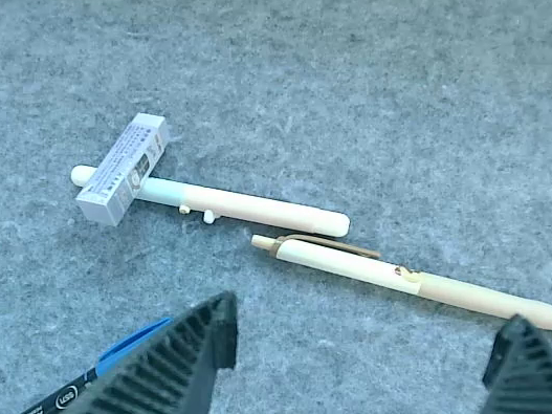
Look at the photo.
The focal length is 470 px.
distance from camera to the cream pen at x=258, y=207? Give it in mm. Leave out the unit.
218
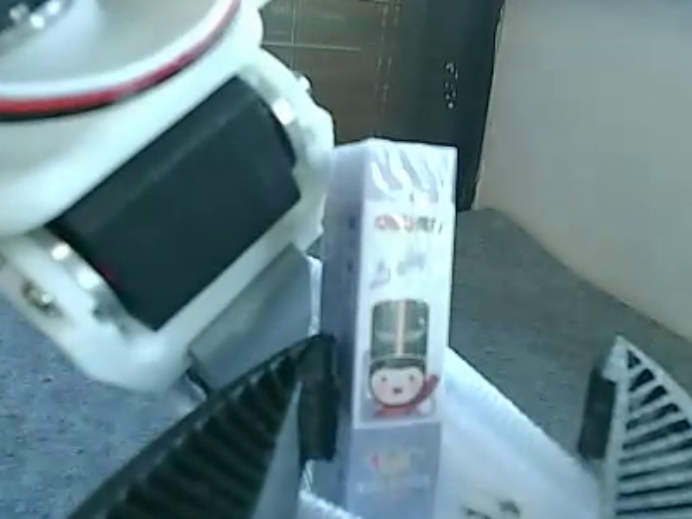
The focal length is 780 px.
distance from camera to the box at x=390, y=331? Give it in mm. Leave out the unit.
131
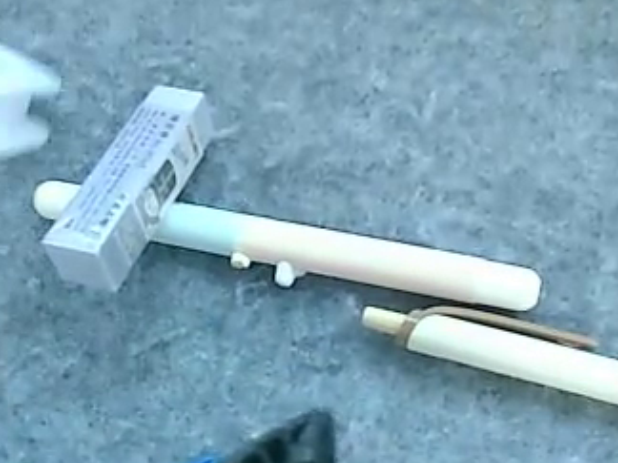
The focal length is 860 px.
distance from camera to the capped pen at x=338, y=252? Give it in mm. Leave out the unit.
219
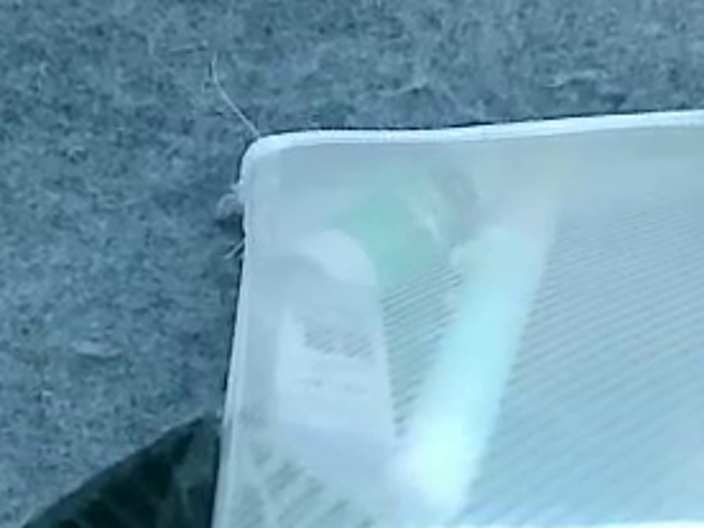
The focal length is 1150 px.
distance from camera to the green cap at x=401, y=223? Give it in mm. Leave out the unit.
251
